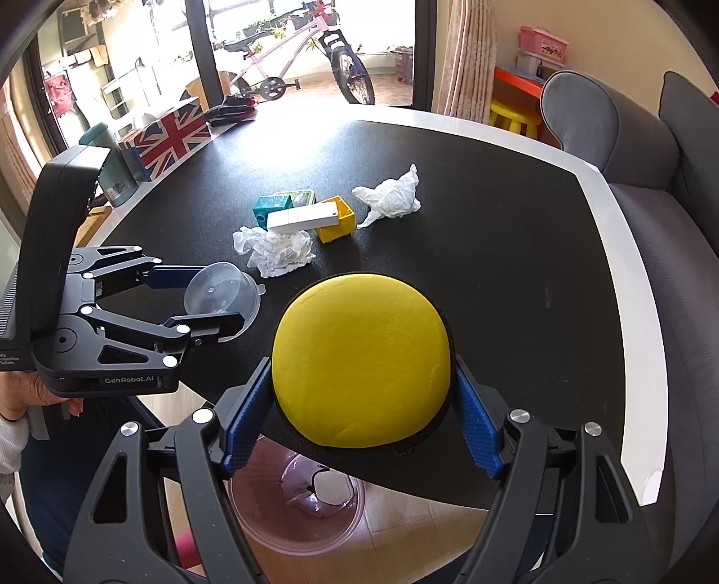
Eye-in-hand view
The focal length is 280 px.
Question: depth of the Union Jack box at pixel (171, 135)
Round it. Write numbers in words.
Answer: Thirty-six centimetres

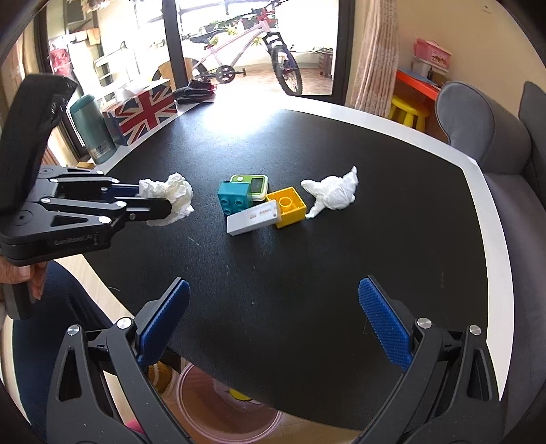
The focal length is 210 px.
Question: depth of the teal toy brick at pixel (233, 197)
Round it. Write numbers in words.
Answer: Twenty-one centimetres

